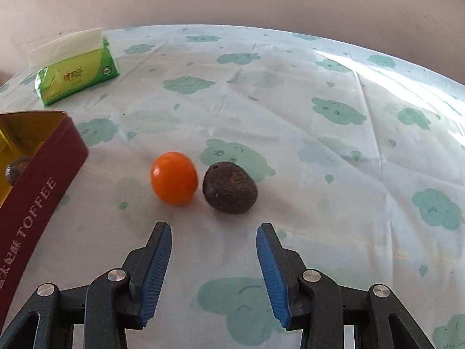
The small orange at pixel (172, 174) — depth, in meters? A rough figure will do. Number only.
0.16
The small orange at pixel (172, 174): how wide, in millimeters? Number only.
34
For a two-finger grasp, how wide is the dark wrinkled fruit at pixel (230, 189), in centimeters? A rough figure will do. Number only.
4
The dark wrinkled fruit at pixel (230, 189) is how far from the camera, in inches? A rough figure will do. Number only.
6
